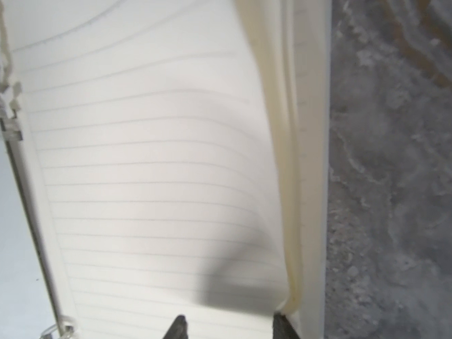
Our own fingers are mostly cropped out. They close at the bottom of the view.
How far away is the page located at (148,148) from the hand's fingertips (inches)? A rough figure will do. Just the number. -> 3
